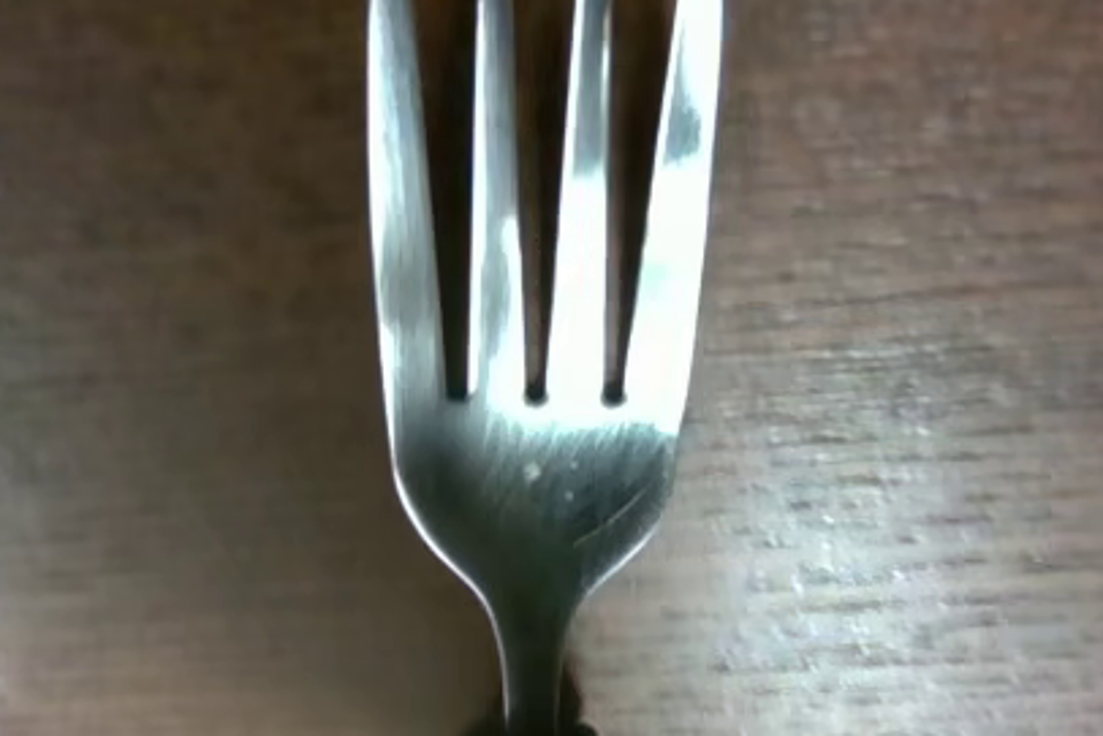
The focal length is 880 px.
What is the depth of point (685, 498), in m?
0.08
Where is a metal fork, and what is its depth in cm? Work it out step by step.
Pixel: (533, 473)
Endpoints: (389, 441), (675, 441)
Span in pixels = 675 - 389 = 286 px
True span ≈ 2.5 cm
Distance from the camera = focal length × true span / span in pixels = 880 × 2.5 / 286 = 7.7 cm
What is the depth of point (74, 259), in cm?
6.9
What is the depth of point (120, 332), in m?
0.07
